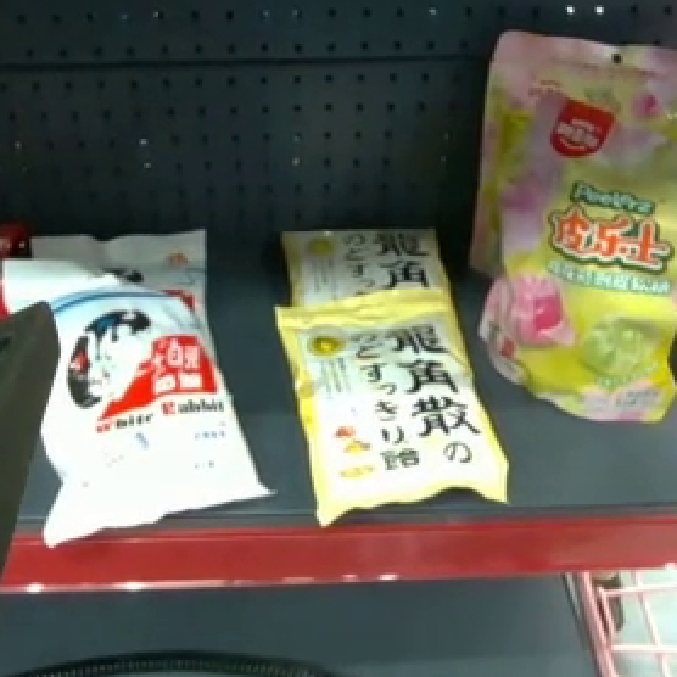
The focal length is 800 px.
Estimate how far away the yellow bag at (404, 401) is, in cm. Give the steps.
Real size ≈ 11.9 cm
Edges: (303, 423), (472, 388)
Size in the image = sqrt((472 - 303)^2 + (423 - 388)^2) = 173 px
Distance from the camera = focal length * real size / size in the image = 800 * 11.9 / 173 = 55.0 cm
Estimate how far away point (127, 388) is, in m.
0.510
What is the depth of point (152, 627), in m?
0.847
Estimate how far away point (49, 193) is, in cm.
64.6
